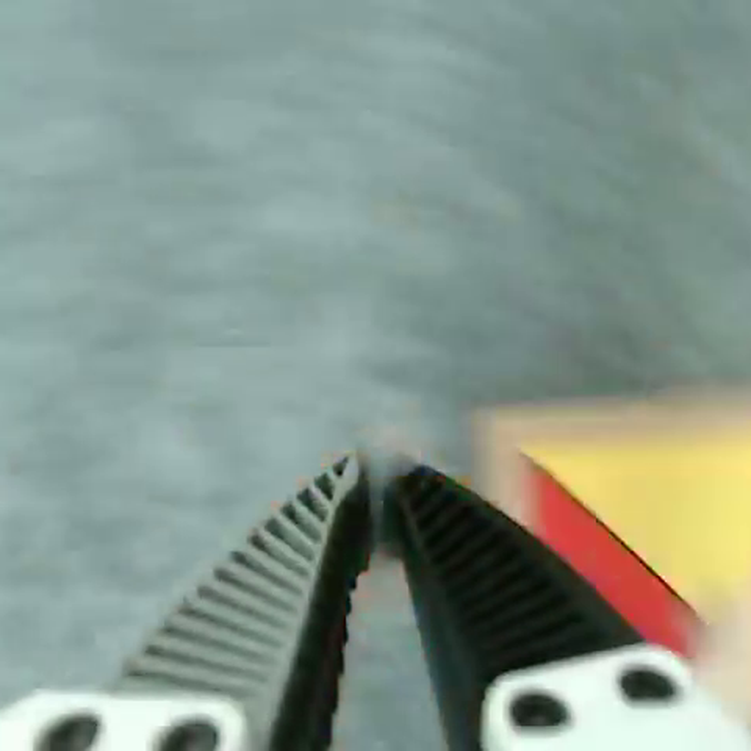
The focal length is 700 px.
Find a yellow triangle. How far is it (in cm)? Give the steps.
Pixel: (704, 501)
Endpoints: (686, 433), (701, 612)
Size in the image = sqrt((701 - 686)^2 + (612 - 433)^2) = 180 px
True size ≈ 4.9 cm
Distance = focal length * true size / size in the image = 700 * 4.9 / 180 = 19.1 cm
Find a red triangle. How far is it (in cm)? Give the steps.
Pixel: (565, 524)
Endpoints: (532, 491), (693, 647)
Size in the image = sqrt((693 - 532)^2 + (647 - 491)^2) = 224 px
True size ≈ 6.2 cm
Distance = focal length * true size / size in the image = 700 * 6.2 / 224 = 19.4 cm
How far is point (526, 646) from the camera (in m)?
0.08
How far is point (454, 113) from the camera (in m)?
0.19
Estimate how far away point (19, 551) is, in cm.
17.4
